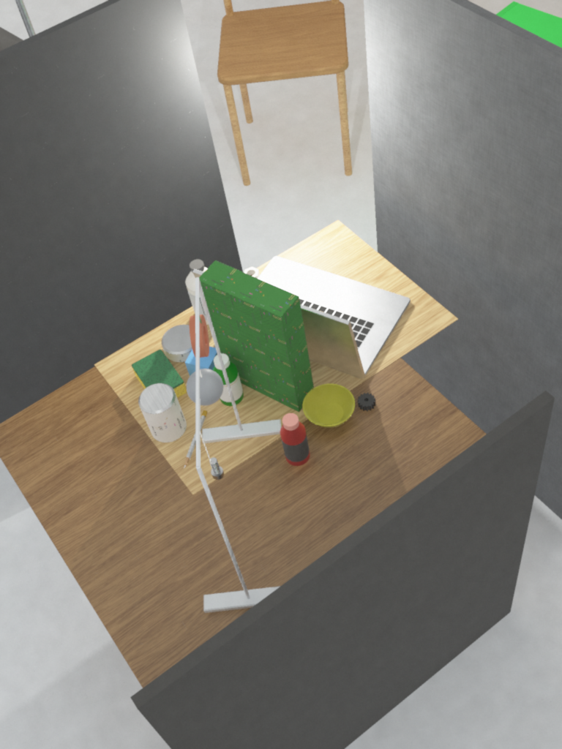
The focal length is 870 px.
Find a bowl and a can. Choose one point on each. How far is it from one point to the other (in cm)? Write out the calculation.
Bowl: pixel (328, 405), depth ≈ 175.6 cm
Can: pixel (162, 412), depth ≈ 167.4 cm
Gap in the image plane ≈ 32.6 cm
Depth gap = 175.6 - 167.4 = 8.2 cm
Straight-line distance = √(gap in the image plane² + depth gap²) = √(32.6² + 8.2²) = 33.6 cm
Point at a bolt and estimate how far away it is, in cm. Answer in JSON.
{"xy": [216, 469], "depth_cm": 130.7}
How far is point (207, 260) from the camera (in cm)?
229.9
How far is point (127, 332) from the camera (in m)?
2.285
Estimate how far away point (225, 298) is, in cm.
160.2
